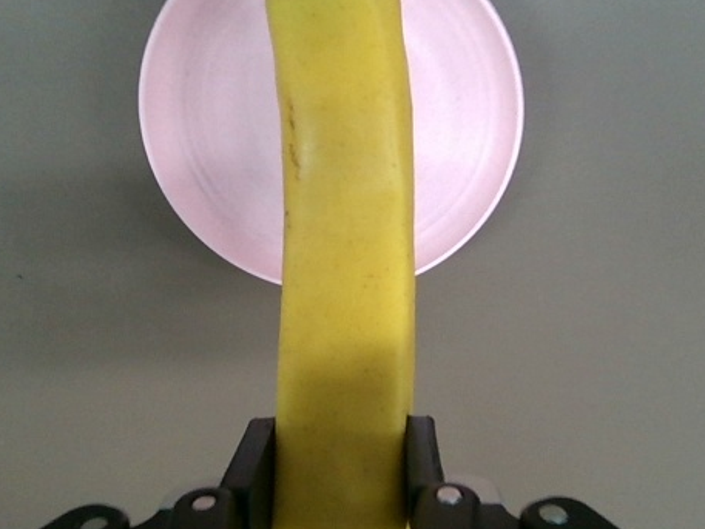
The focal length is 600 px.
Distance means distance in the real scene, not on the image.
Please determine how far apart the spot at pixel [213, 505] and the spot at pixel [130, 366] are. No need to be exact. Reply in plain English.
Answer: The Euclidean distance from the spot at pixel [213, 505] to the spot at pixel [130, 366] measures 0.32 meters.
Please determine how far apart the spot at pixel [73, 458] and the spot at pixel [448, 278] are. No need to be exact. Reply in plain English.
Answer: The Euclidean distance from the spot at pixel [73, 458] to the spot at pixel [448, 278] measures 0.31 meters.
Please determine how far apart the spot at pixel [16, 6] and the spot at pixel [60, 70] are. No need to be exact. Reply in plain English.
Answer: The Euclidean distance from the spot at pixel [16, 6] to the spot at pixel [60, 70] measures 0.04 meters.
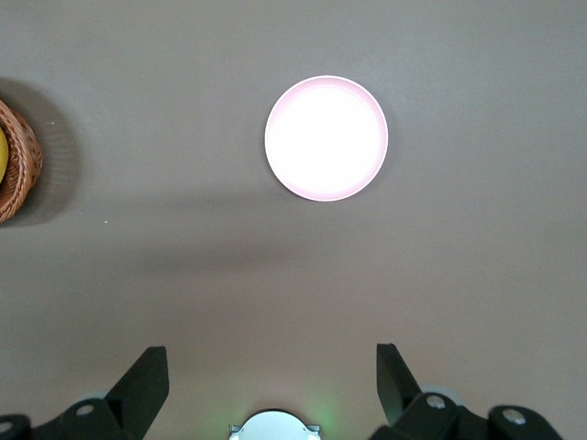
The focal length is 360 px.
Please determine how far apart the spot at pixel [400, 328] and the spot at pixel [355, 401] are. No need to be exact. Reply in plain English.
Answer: The Euclidean distance from the spot at pixel [400, 328] to the spot at pixel [355, 401] measures 0.18 meters.
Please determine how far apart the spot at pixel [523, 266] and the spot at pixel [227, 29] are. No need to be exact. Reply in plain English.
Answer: The Euclidean distance from the spot at pixel [523, 266] to the spot at pixel [227, 29] measures 0.64 meters.
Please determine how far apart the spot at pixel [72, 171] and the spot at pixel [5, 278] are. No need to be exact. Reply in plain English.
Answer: The Euclidean distance from the spot at pixel [72, 171] to the spot at pixel [5, 278] measures 0.25 meters.
